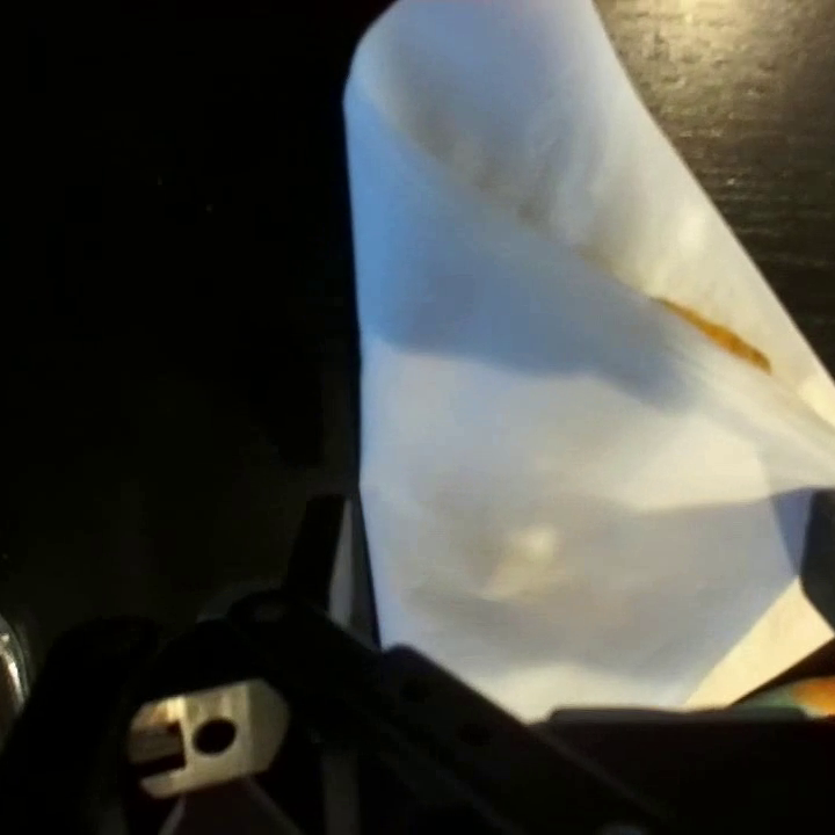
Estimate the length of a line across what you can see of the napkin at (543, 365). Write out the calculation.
True span ~ 8.3 cm
Opposite edges: (360, 483), (737, 241)
Apparent span = sqrt((737 - 360)**2 + (483 - 241)**2) = 448 px
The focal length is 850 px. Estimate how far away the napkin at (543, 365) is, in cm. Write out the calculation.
Depth = focal length * true span / apparent span = 850 * 8.3 / 448 = 15.7 cm
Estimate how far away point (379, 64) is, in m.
0.142
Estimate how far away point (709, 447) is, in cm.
16.0
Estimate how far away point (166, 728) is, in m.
0.110
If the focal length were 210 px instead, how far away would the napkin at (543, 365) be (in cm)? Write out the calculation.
Depth = focal length * true span / apparent span = 210 * 8.3 / 448 = 3.9 cm
